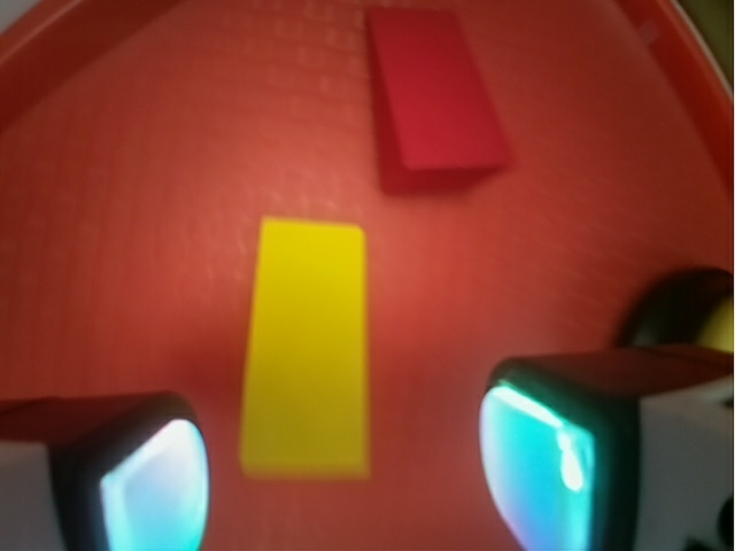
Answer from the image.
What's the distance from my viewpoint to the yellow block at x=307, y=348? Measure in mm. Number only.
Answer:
90
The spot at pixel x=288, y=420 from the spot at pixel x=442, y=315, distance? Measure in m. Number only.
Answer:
0.054
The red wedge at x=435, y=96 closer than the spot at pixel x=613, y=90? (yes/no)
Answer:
Yes.
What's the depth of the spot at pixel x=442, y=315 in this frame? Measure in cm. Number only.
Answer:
11.2
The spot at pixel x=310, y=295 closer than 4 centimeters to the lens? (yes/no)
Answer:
No.
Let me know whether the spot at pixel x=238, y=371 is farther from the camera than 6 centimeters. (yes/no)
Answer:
Yes.
